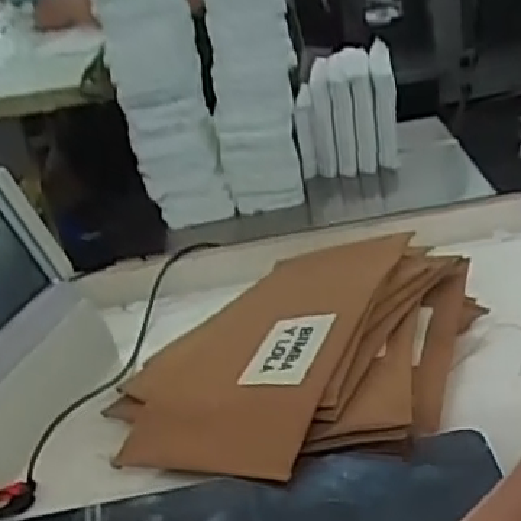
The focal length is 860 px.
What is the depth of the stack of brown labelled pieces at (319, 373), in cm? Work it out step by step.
Endpoints: (112, 419), (473, 298)
Physical span: about 22.8 cm
Apparent span = sqrt((473 - 112)^2 + (419 - 298)^2) = 381 px
Distance = focal length * physical span / apparent span = 860 * 22.8 / 381 = 51.5 cm
